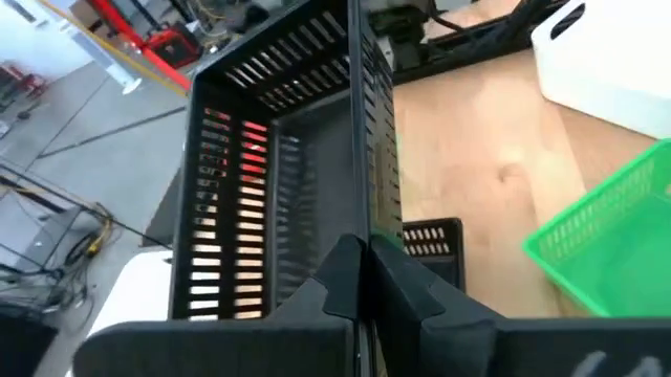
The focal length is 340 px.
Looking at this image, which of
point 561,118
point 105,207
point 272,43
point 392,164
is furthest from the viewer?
point 105,207

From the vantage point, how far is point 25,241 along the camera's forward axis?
2394 millimetres

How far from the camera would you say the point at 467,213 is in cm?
37.2

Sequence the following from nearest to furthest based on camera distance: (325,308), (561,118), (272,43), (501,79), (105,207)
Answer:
(325,308)
(272,43)
(561,118)
(501,79)
(105,207)

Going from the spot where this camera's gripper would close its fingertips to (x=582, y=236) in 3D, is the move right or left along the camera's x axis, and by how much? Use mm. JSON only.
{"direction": "right", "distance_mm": 202}

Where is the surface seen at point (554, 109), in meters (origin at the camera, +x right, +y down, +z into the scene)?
(0.257, -0.098, 0.401)

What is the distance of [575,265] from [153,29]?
14.361ft

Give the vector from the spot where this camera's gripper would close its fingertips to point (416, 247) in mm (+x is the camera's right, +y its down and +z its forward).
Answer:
(69, 37, 233)

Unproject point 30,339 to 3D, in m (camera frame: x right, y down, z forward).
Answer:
(-1.591, 0.768, 1.745)

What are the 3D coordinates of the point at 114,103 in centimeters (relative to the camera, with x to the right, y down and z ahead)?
(-256.5, -101.6, 386.3)

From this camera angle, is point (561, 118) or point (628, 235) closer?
point (628, 235)

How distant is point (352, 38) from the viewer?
127 millimetres

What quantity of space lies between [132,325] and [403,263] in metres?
0.06

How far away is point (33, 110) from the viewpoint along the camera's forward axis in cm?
492.7

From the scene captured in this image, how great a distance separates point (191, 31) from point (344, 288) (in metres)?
4.16

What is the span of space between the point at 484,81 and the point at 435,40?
0.365 ft

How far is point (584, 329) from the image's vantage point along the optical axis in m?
0.04

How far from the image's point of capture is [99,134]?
347.2 centimetres

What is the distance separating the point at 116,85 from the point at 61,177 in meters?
1.60

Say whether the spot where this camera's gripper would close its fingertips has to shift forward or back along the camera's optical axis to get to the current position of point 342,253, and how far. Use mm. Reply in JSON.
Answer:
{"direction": "back", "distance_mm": 21}

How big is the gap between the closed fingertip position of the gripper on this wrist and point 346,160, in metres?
0.09

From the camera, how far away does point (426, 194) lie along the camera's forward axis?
41.0 cm

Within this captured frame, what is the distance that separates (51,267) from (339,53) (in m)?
2.73

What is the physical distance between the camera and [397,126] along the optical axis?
50.2cm

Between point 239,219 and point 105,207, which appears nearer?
point 239,219

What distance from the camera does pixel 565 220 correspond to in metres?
0.27

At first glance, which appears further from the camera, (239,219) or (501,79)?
(501,79)
